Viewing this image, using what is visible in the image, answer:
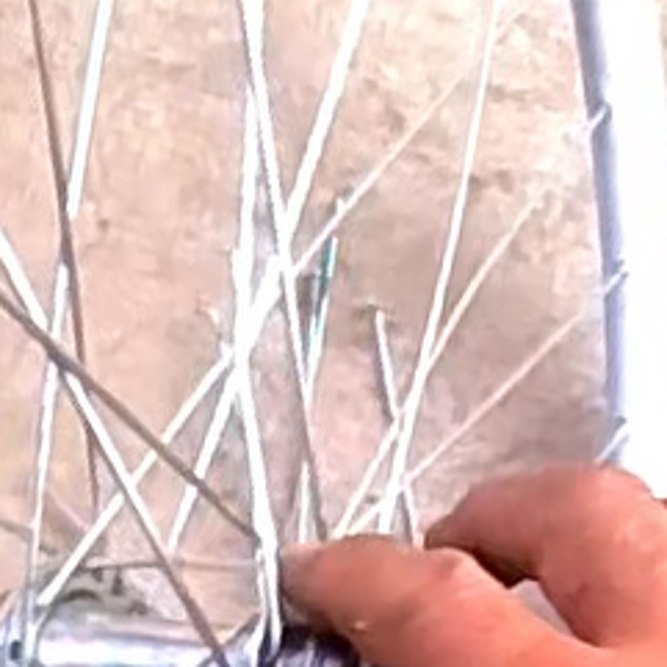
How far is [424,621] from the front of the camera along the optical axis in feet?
0.917

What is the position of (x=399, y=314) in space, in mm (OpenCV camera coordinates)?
(24, -7, 650)

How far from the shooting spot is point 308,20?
675mm

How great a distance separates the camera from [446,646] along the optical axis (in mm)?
274

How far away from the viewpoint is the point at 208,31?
680 mm

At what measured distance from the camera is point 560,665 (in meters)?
0.262

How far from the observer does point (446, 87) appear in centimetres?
65.9

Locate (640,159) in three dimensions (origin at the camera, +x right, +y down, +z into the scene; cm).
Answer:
(9.8, -5.5, 56.9)

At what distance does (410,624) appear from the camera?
28.2 centimetres

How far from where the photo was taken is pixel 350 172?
2.151 feet

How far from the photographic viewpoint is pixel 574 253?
64.1 cm
